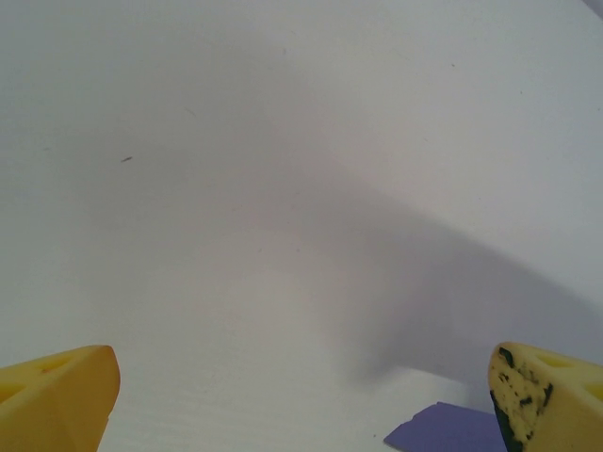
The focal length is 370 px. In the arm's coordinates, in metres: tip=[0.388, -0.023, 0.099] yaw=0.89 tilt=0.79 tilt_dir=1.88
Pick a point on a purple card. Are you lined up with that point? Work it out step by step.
Purple card: at (447, 427)
Going straight down, the gripper lands at: (216, 332)
Error right in the picture ≈ 0.139 m
Error up in the picture ≈ -0.062 m
Picture right, in the arm's axes = (cos(yaw), sin(yaw)) = (cos(0.89), sin(0.89)) = (0.629, 0.777)
Picture up, in the arm's axes = (-sin(yaw), cos(yaw)) = (-0.777, 0.629)
Move = error right * picture right + error up * picture up = 0.139 * (0.629, 0.777) + (-0.062) * (-0.777, 0.629) = (0.136, 0.069) m
New position = tip + move = (0.388, -0.023) + (0.136, 0.069) = (0.524, 0.046) m
Distance to move = sqrt(0.136^2 + 0.069^2) = 0.153 m
Lined up (within 0.02 m)? 0.153 >= 0.02, so no
